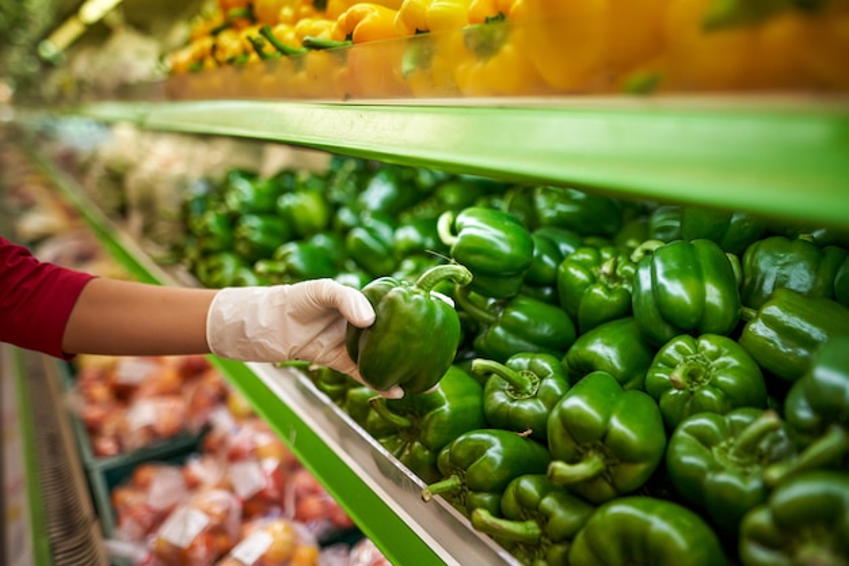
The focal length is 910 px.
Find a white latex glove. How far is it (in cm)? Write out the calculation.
Pixel: (289, 325)
Edges: (206, 318), (369, 325)
Span in the image = √((369 - 206)² + (325 - 318)²) = 163 px
True span ≈ 15.6 cm
Distance = focal length × true span / span in the image = 910 × 15.6 / 163 = 87.1 cm
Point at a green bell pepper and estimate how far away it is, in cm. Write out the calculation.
Pixel: (604, 439)
Edges: (590, 501), (616, 380)
Span in the image = √((616 - 590)² + (501 - 380)²) = 124 px
True span ≈ 9.4 cm
Distance = focal length × true span / span in the image = 910 × 9.4 / 124 = 69.0 cm
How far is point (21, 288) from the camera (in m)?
0.91
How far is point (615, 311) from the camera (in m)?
0.87
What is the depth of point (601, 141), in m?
0.55
